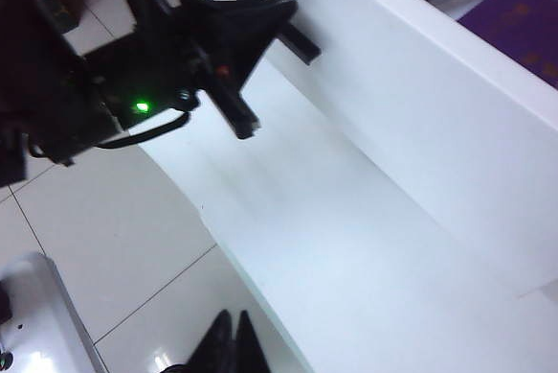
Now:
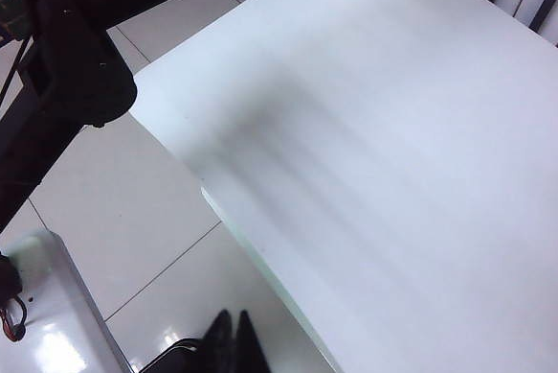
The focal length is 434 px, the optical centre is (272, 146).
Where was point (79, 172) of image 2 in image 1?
[76, 189]
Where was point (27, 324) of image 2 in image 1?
[14, 352]
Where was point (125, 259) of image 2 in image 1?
[118, 280]
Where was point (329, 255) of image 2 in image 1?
[327, 291]
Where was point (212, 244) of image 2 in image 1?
[206, 268]
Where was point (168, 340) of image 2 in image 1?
[158, 362]
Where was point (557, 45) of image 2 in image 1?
out of view
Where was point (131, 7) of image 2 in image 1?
moved
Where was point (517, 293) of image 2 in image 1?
[519, 338]
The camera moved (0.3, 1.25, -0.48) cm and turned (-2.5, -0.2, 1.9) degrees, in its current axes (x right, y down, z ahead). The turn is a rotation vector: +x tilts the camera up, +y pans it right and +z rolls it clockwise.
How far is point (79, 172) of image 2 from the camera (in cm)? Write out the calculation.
Match in image 1: (76, 189)
Lens distortion: small
Without the rotation = (76, 189) rotated by (2.5, 0.2, -1.9) degrees = (80, 176)
Shift in y = 176 - 172 = 4 px, too small to triangulate
Depth by eye ≈ 148.7 cm
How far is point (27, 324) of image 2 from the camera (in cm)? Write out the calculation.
Match in image 1: (14, 352)
Lens distortion: small
Without the rotation = (14, 352) rotated by (2.5, 0.2, -1.9) degrees = (28, 337)
Shift in y = 337 - 324 = 13 px
Pixels from centre = 337 - 146 = 191 px
Depth = (focal length · move down - pixels from centre · move ahead) / shift = (434 · 1.25 - 191 · (-0.48)) / 13 = (542.5 - (-91.68)) / 13 = 634.18 / 13 = 48.8 cm
